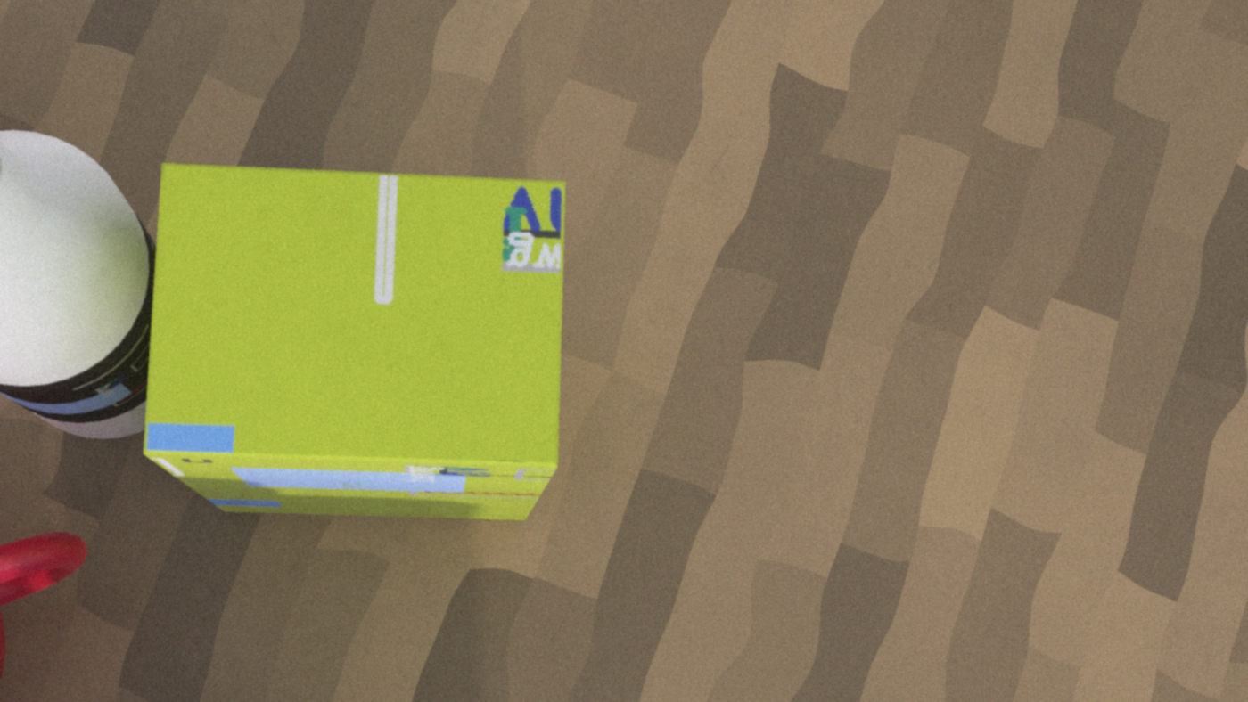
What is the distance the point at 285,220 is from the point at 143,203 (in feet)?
0.60

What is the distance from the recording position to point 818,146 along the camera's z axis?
2.063 feet

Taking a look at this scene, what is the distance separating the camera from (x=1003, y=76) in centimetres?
63.9

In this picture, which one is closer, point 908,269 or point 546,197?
point 546,197

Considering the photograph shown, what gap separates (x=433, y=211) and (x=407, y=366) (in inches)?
1.46

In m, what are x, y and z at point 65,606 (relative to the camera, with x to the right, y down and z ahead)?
(-0.171, 0.078, 0.582)

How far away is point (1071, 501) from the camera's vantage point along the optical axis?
61.8cm

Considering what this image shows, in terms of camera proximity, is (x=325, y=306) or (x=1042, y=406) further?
(x=1042, y=406)

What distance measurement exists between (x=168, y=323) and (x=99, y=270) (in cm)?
2.9

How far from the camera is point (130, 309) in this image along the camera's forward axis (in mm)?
474

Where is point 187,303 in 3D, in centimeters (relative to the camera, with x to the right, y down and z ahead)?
(-10.0, -1.1, 43.3)

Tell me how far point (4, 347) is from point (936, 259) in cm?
30.9

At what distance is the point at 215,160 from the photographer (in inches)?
23.96

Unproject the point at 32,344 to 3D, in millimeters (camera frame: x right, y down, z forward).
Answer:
(-139, -2, 447)

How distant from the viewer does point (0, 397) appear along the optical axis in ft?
1.94

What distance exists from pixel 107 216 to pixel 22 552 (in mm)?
111

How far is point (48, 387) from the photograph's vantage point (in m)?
0.48

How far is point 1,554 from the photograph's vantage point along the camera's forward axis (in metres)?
0.51

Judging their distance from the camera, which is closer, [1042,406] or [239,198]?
[239,198]

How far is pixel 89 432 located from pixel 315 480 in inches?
4.94

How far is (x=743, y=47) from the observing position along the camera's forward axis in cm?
63.2
